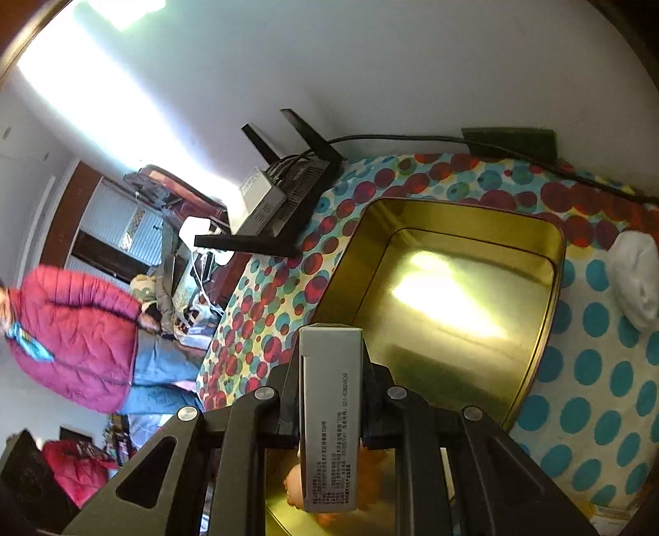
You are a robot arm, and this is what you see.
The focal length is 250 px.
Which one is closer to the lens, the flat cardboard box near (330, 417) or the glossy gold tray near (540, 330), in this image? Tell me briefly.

Closer: the flat cardboard box

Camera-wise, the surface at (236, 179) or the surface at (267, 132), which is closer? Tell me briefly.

The surface at (267, 132), by the look of it.

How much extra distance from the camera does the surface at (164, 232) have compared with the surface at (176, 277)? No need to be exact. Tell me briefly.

93 cm, approximately.

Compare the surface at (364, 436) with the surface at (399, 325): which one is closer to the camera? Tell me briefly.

Going with the surface at (364, 436).

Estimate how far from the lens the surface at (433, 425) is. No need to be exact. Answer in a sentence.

The depth is 6 cm.

